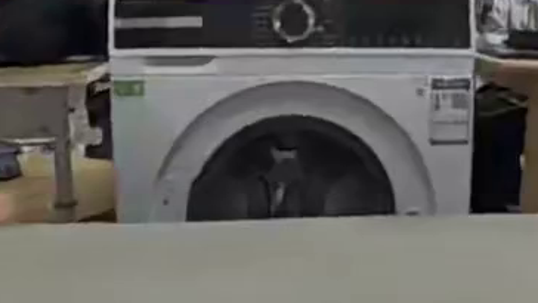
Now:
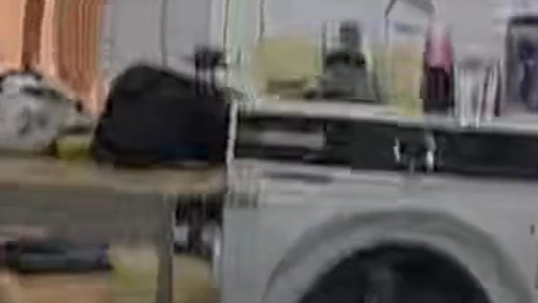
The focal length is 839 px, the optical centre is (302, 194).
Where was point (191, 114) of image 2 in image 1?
[73, 8]
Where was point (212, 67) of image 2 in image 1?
out of view
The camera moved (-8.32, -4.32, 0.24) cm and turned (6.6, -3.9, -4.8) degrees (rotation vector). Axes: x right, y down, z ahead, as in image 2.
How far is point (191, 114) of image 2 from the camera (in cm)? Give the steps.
Match in image 1: (73, 8)
Lens distortion: too large to triangulate
Depth: about 134.9 cm
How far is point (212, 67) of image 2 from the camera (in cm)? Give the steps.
Match in image 1: out of view, so can't triangulate
Depth: about 268.6 cm
